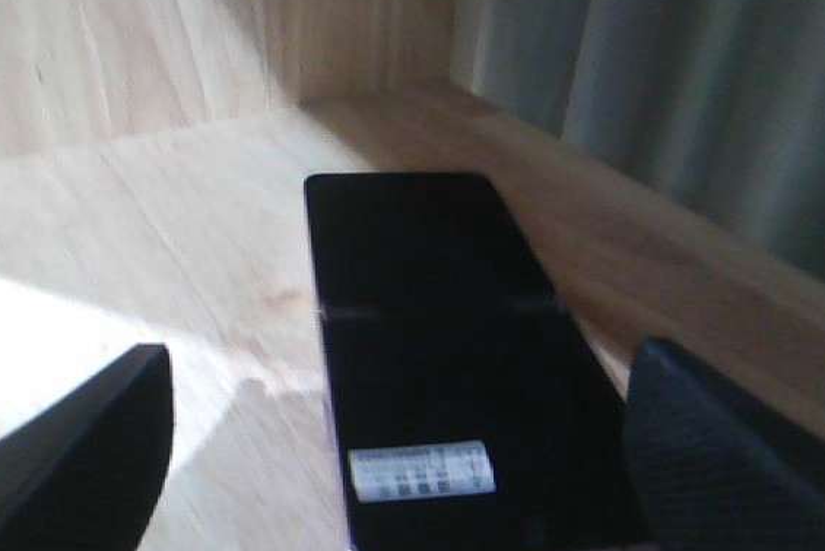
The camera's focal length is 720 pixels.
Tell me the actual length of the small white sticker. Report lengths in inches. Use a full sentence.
The longest visible dimension of the small white sticker is 1.3 inches.
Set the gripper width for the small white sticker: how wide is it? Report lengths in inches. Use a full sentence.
Edge to edge, the small white sticker spans 0.5 inches.
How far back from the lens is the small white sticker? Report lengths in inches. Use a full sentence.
The estimated depth of the small white sticker from the camera is 6.9 inches.
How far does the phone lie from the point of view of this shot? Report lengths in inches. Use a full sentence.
The phone appears at a camera distance of 7.6 inches.
